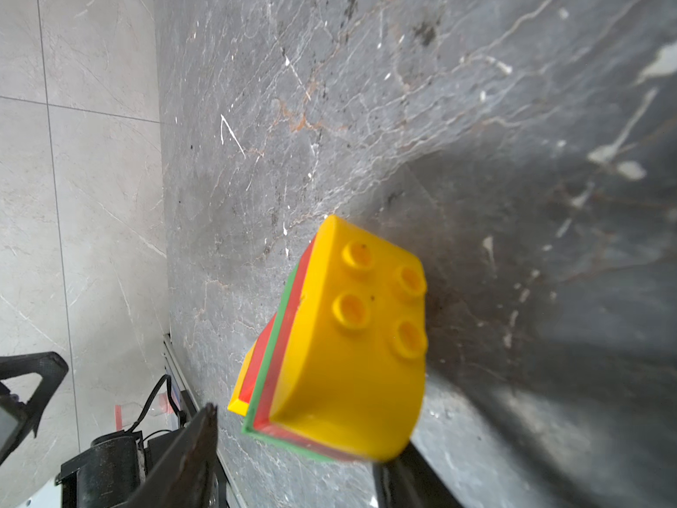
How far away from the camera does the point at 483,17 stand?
0.305ft

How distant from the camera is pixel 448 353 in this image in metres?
0.11

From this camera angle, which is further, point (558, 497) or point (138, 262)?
point (138, 262)

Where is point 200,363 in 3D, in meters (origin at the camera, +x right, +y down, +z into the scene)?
(-0.190, 0.139, 0.378)

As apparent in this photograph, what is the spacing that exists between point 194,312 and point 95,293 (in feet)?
1.05

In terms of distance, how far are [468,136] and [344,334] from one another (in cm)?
7.1

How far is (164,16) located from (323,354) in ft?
1.87

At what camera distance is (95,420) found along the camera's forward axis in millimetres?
551

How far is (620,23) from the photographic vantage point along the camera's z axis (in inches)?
2.90

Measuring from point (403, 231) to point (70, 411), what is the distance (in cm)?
76.1

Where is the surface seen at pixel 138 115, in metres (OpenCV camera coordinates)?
(-0.411, -0.265, 0.549)

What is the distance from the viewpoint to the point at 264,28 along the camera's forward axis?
188mm

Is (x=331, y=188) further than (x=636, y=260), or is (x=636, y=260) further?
(x=331, y=188)

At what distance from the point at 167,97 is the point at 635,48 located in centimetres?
52.8

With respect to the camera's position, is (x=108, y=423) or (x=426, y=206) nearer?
(x=426, y=206)

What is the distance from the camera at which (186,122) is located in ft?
1.16

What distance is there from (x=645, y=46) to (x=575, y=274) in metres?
0.05

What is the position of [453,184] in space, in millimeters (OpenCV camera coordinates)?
(37, -21, 103)

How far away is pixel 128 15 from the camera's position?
0.52m

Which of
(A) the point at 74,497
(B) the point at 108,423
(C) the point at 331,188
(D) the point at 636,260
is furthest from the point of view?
(B) the point at 108,423

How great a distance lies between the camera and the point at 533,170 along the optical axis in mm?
87

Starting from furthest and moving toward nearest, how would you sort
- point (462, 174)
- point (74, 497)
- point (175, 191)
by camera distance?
point (175, 191), point (74, 497), point (462, 174)

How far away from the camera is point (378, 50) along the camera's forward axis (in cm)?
12.2
